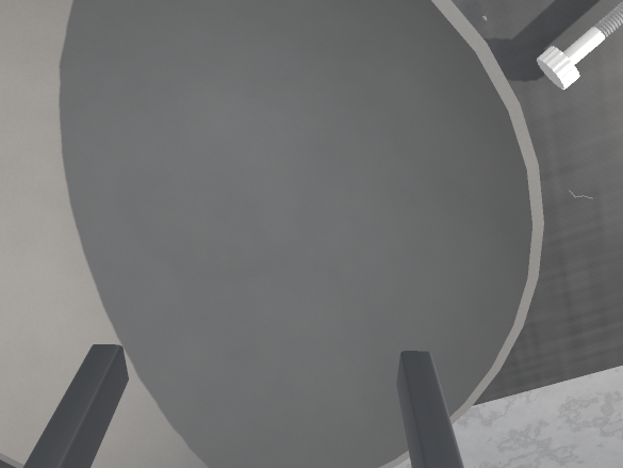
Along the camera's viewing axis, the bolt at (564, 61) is 174 mm out.
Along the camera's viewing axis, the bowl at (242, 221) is 209 mm out.
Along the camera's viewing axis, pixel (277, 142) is 194 mm out.
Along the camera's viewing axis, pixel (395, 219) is 196 mm out.
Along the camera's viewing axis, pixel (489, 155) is 149 mm out.
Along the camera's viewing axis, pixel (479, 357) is 168 mm out.
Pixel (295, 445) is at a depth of 204 mm.
